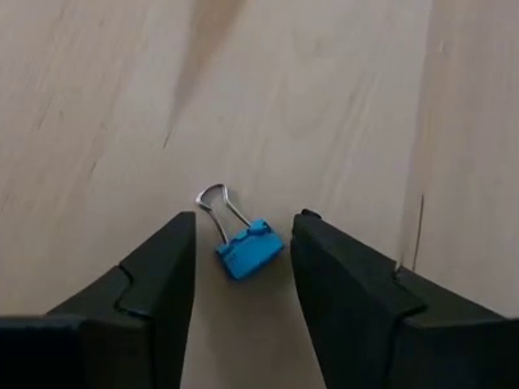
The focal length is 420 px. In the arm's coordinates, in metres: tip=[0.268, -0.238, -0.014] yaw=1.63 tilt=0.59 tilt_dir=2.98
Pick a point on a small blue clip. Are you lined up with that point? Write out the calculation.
Small blue clip: at (244, 252)
Going straight down, the gripper lands at: (249, 234)
Offset right in the image: about -0.001 m
Offset up in the image: about -0.005 m
Image right, in the arm's axes = (cos(yaw), sin(yaw)) = (cos(1.63), sin(1.63)) = (-0.059, 0.998)
Image up, in the arm's axes = (-sin(yaw), cos(yaw)) = (-0.998, -0.059)
Move = offset right * image right + offset up * image up = -0.001 * (-0.059, 0.998) + (-0.005) * (-0.998, -0.059) = (0.005, -0.001) m
Target = tip + move = (0.268, -0.238) + (0.005, -0.001) = (0.273, -0.239) m
Length of the move = sqrt(0.005^2 + (-0.001)^2) = 0.005 m
Lined up (within 0.02 m)? 0.005 < 0.02, so yes
